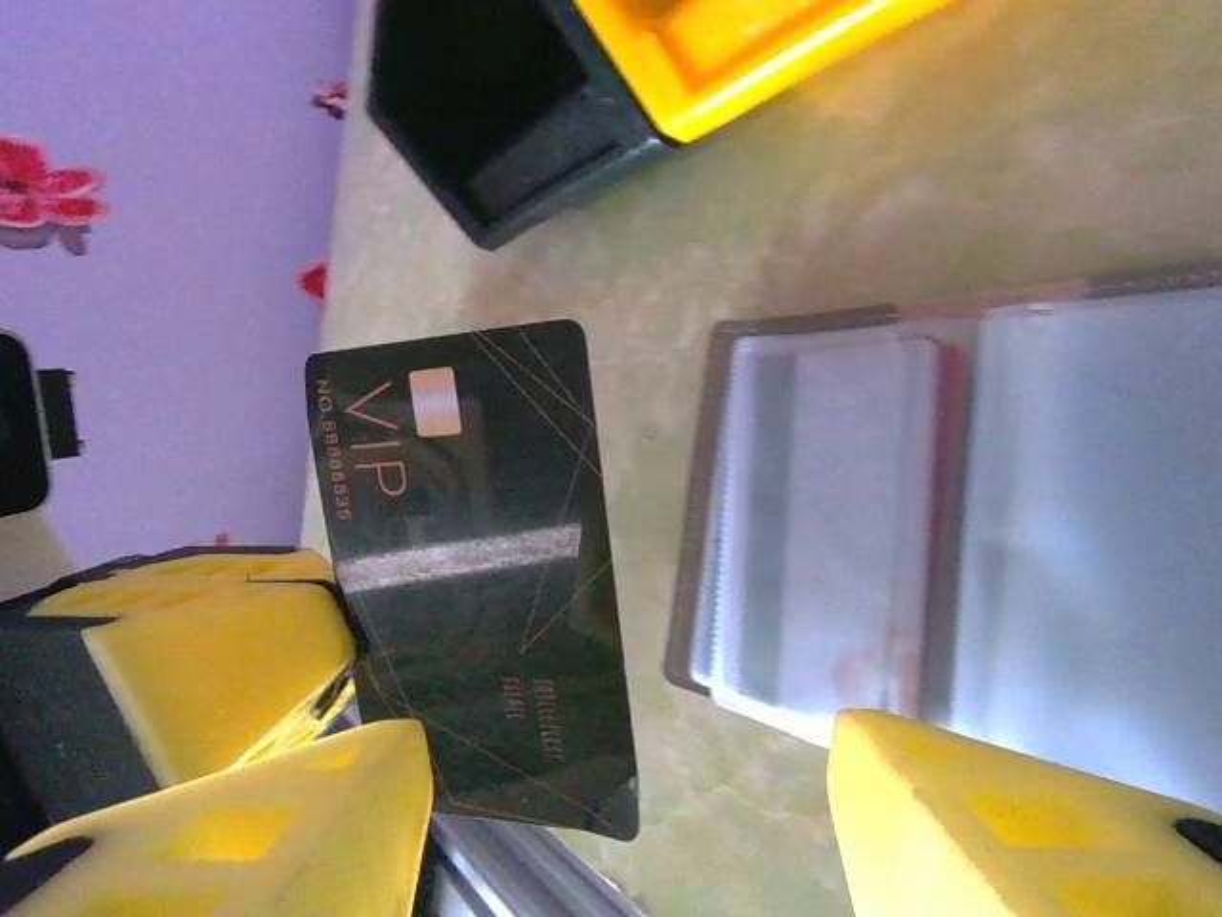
<question>To centre the card holder at [898, 518] in the photo, should the camera be panned right or left? Format: JSON</question>
<answer>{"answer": "right"}</answer>
<question>Would panning the wrist camera slightly left bring the card holder at [898, 518] nearer the image centre? Format: JSON</question>
<answer>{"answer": "no"}</answer>
